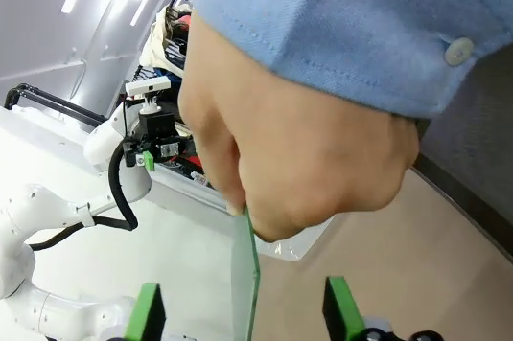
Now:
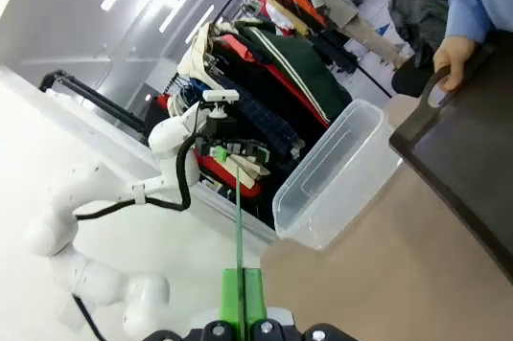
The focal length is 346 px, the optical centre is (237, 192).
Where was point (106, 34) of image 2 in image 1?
[73, 37]
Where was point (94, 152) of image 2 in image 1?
[66, 164]
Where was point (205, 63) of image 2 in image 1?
[167, 50]
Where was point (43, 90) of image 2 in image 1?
[9, 107]
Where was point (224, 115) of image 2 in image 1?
[158, 108]
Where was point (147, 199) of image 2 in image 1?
[96, 219]
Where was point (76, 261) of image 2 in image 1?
[34, 299]
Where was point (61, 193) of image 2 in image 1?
[3, 228]
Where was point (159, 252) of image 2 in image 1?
[151, 257]
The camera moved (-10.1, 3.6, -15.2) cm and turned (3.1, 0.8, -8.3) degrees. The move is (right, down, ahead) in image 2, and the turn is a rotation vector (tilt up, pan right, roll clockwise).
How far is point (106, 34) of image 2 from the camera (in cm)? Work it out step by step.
In image 1: (73, 37)
Lens distortion: too large to triangulate
Depth by eye ≈ 328.4 cm
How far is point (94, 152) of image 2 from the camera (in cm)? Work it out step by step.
In image 1: (66, 164)
Lens distortion: too large to triangulate
Depth by eye ≈ 178.2 cm
